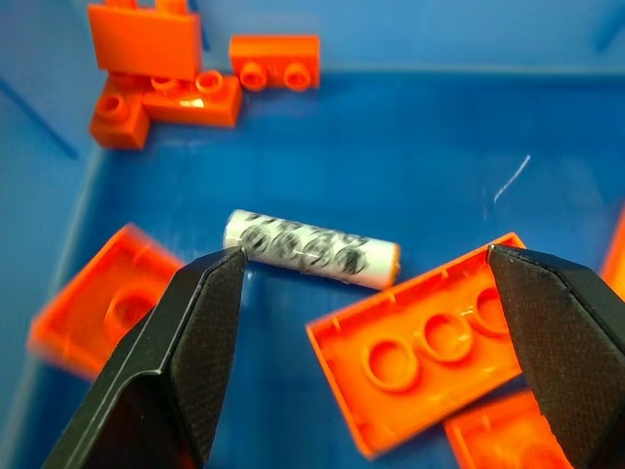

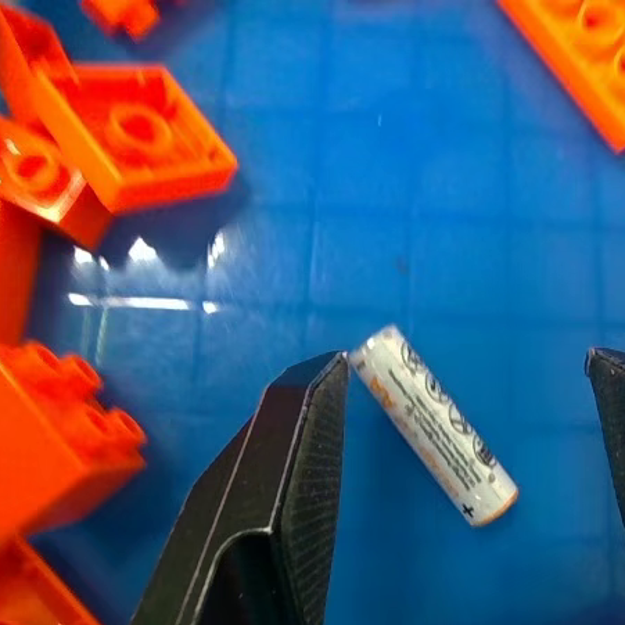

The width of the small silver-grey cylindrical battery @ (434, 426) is 13 mm.
